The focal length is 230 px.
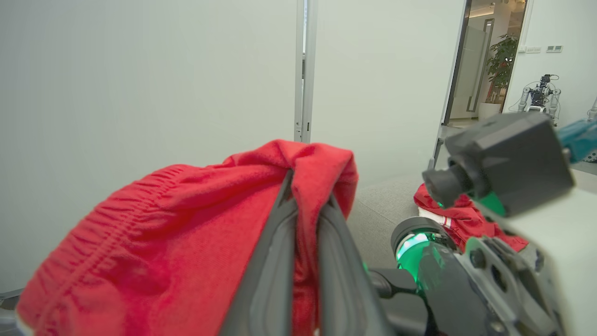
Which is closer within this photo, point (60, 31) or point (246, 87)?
point (60, 31)

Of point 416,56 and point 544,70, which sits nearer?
point 416,56

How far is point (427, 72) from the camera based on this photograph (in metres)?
1.221

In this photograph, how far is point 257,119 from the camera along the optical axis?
2.708ft

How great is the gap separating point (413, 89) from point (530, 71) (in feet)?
11.105

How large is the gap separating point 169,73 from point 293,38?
1.408 feet

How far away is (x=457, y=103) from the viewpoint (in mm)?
4286

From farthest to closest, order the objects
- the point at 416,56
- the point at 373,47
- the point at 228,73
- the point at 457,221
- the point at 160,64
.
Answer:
the point at 416,56, the point at 373,47, the point at 228,73, the point at 160,64, the point at 457,221

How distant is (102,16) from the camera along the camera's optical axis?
1.744 feet

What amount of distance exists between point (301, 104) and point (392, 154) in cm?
66.3

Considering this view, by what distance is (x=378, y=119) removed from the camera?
44.53 inches

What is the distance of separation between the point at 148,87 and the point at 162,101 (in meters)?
0.051

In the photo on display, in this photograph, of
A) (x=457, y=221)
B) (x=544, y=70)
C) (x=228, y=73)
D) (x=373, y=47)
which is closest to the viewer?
(x=457, y=221)

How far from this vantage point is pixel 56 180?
0.575 meters

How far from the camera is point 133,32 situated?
0.574 meters

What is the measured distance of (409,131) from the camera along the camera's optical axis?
1287 mm

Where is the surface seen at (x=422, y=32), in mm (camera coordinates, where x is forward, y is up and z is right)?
(1119, 636, 614)

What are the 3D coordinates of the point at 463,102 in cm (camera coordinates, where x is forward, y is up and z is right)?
(437.6, 111.2, 318.6)

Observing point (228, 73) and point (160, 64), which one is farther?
point (228, 73)

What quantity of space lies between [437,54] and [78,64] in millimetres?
1512

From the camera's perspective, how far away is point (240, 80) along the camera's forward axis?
0.755 meters

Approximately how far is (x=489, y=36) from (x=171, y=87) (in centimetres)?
540.5

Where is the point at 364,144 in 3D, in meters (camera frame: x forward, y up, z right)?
(1.133, 0.075, 0.322)
